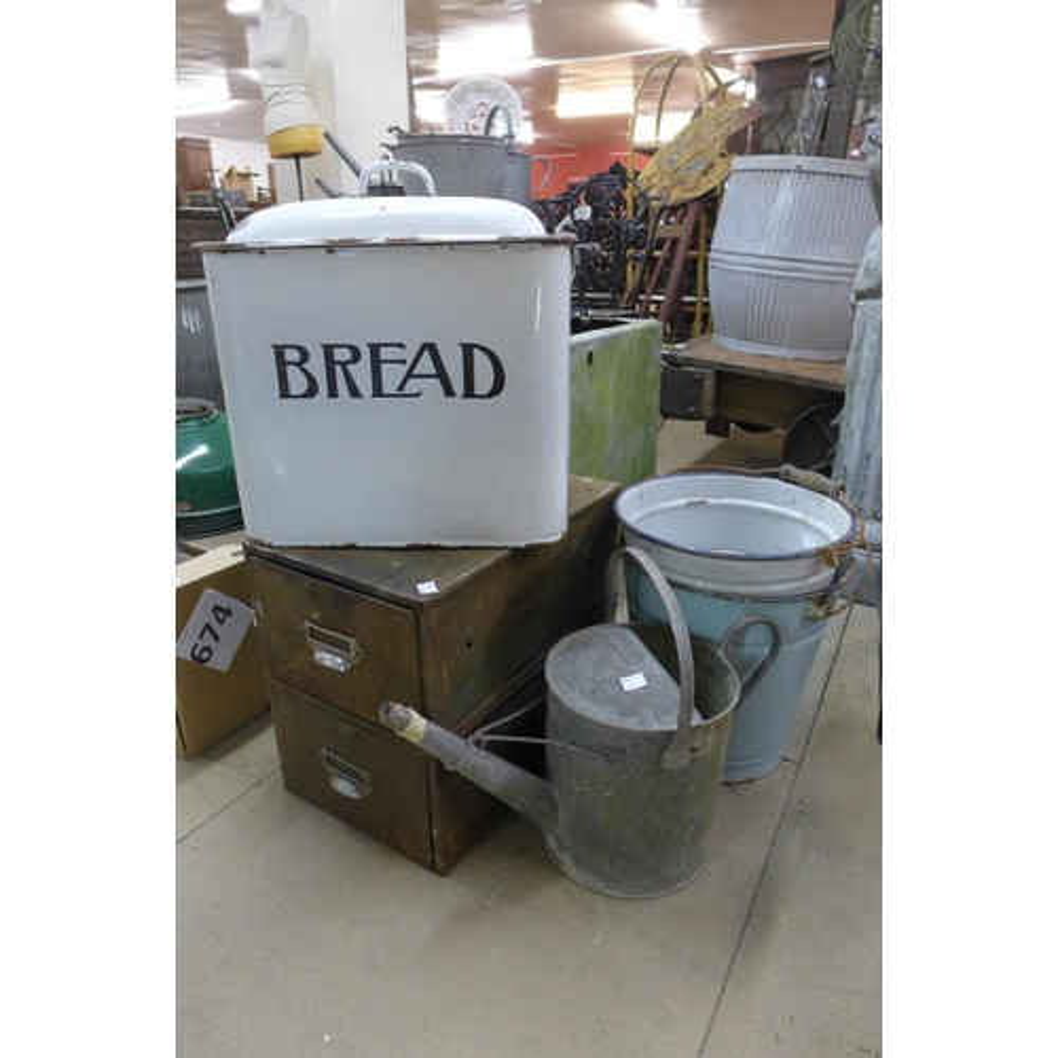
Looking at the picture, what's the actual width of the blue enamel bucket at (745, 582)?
Approximately 30.3 cm.
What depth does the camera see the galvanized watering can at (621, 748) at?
About 102.9 cm from the camera.
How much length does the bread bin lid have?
It's 32.3 cm long.
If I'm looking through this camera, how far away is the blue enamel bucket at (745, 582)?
I'd estimate 116.8 cm.
